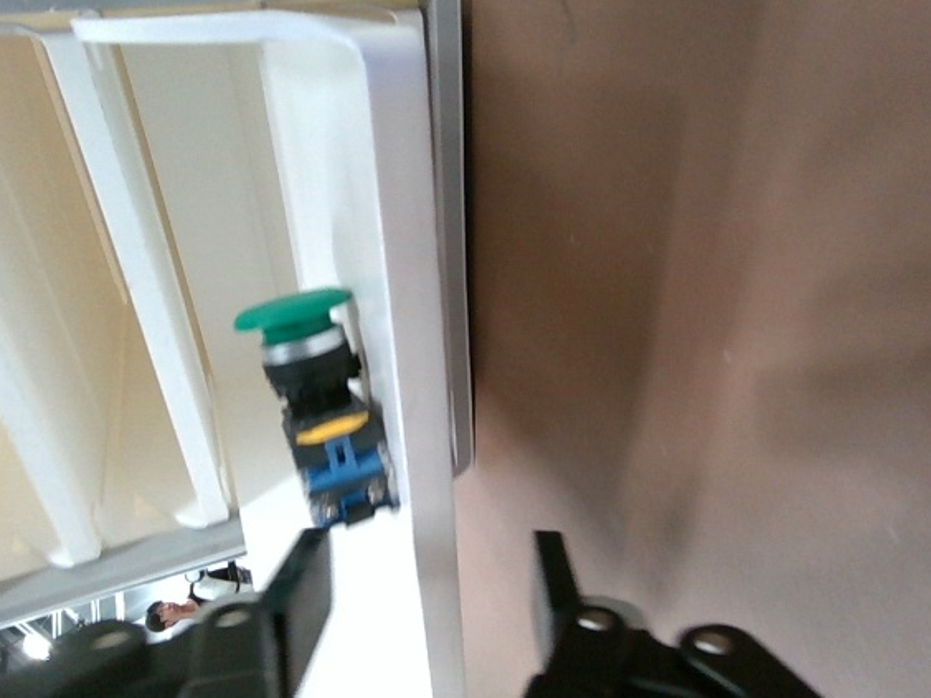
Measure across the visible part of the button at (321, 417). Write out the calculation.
Actual size ≈ 7.7 cm
Edge pixels: (289, 295), (349, 524)
Apparent size = √((349 - 289)² + (524 - 295)²) = 237 px
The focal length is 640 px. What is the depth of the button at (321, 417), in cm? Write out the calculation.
Distance from the camera = focal length × actual size / apparent size = 640 × 7.7 / 237 = 20.8 cm
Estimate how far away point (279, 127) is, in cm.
31.1
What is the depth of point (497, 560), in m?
0.402
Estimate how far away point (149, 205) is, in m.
0.282
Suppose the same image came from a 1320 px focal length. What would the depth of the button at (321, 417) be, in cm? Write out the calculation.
Distance from the camera = focal length × actual size / apparent size = 1320 × 7.7 / 237 = 42.9 cm
